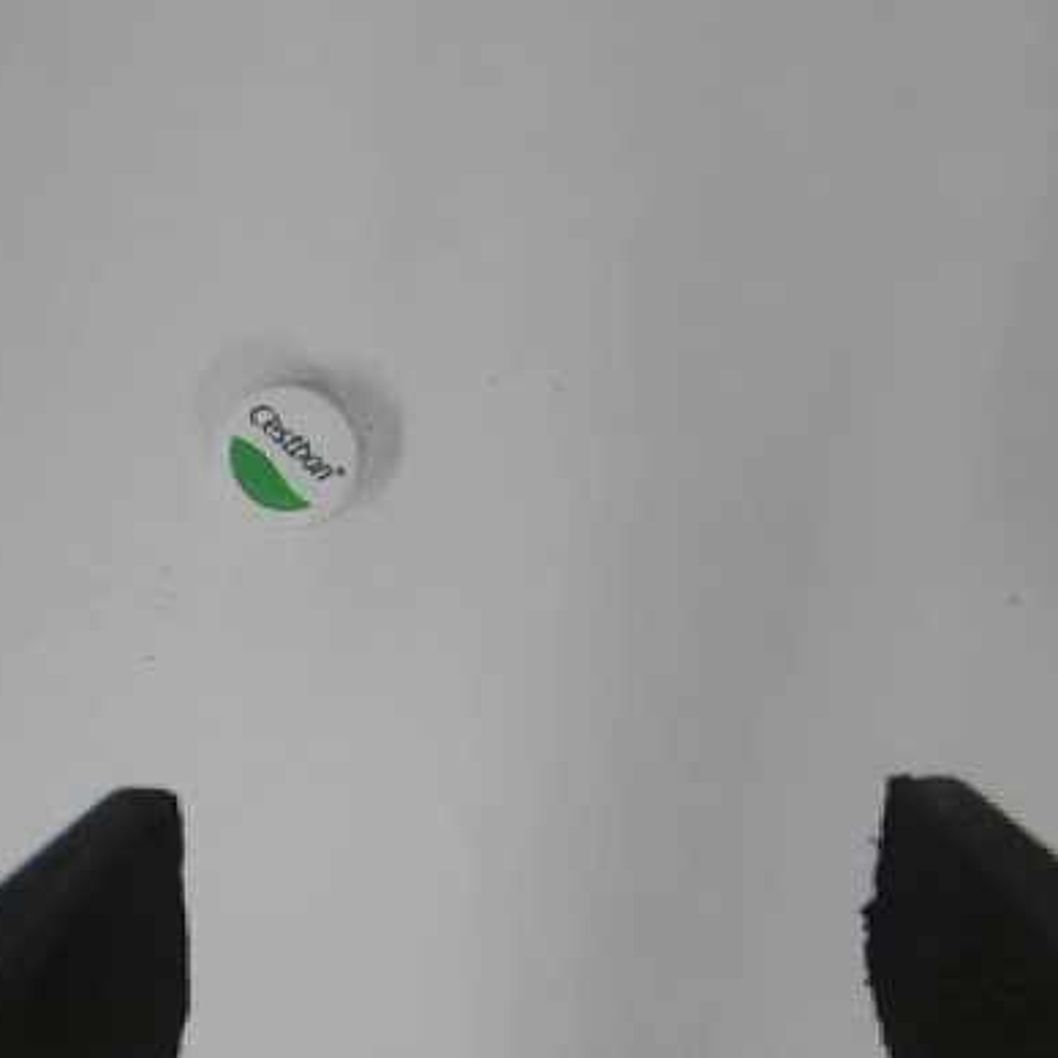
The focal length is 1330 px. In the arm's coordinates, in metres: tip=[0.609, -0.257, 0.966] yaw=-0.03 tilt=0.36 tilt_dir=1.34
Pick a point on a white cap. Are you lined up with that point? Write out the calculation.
White cap: pixel (284, 447)
Going straight down, the gripper lands at: (465, 655)
Offset right in the picture ≈ -0.038 m
Offset up in the picture ≈ 0.046 m
Picture right, in the arm's axes = (cos(yaw), sin(yaw)) = (cos(-0.03), sin(-0.03)) = (1.000, -0.030)
Picture up, in the arm's axes = (-sin(yaw), cos(yaw)) = (0.030, 1.000)
Move = offset right × picture right + offset up × picture up = -0.038 × (1.000, -0.030) + 0.046 × (0.030, 1.000) = (-0.037, 0.047) m
New position = tip + move = (0.609, -0.257) + (-0.037, 0.047) = (0.572, -0.210) m
Distance to move = √((-0.037)² + 0.047²) = 0.060 m
Lined up (within 0.02 m)? 0.060 ≥ 0.02, so no
